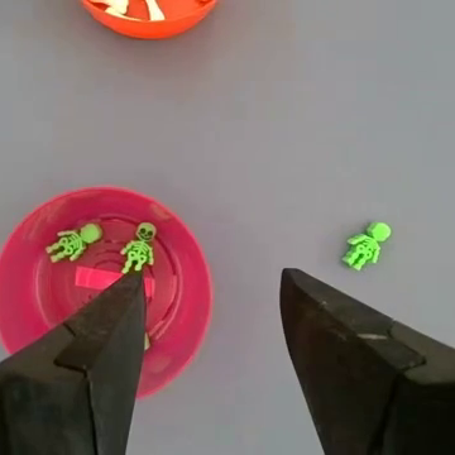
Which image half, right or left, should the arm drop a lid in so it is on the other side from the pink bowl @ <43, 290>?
right

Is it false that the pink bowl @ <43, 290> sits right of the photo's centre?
yes

